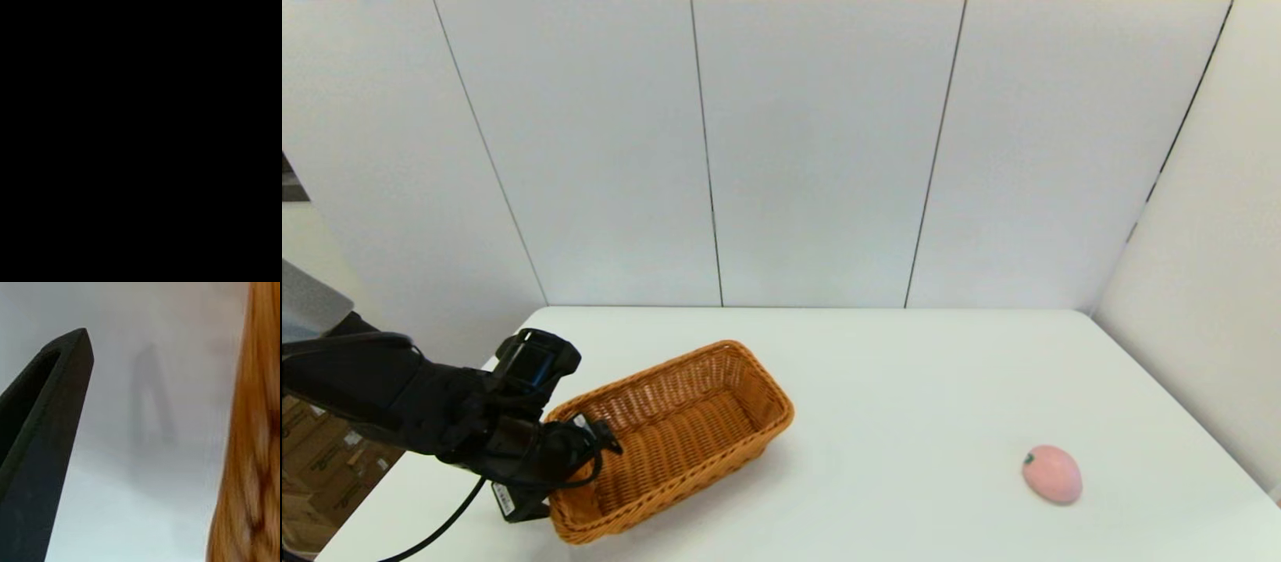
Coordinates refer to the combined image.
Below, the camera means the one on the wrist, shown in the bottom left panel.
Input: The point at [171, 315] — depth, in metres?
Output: The point at [171, 315] sits 0.169m from the camera.
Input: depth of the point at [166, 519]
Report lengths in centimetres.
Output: The depth of the point at [166, 519] is 21.8cm.
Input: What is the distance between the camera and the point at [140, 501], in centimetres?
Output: The range from the camera to the point at [140, 501] is 21.1cm.
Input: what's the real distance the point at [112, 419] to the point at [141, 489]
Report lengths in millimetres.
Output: The straight-line distance between the point at [112, 419] and the point at [141, 489] is 33mm.
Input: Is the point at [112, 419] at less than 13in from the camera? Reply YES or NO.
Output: YES
